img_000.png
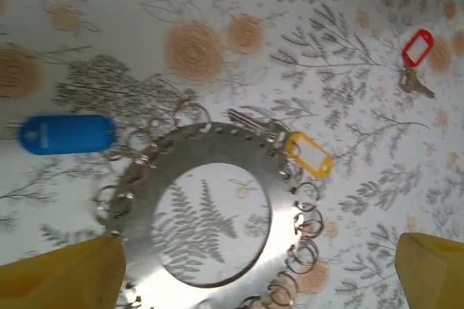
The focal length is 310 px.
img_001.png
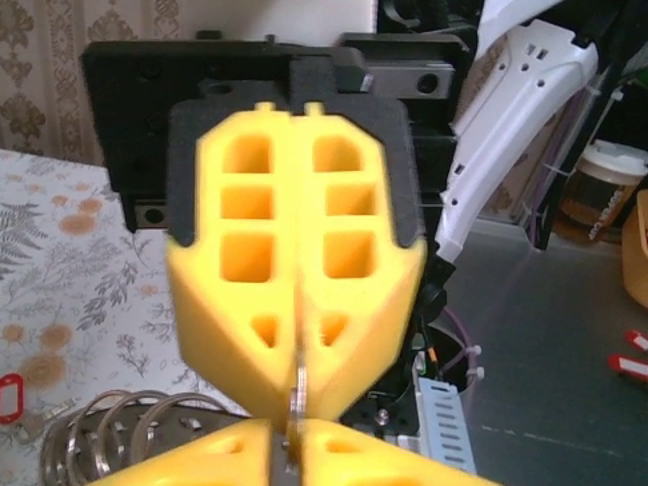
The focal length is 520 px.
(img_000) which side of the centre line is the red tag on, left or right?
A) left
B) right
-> B
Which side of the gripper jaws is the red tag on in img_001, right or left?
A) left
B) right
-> A
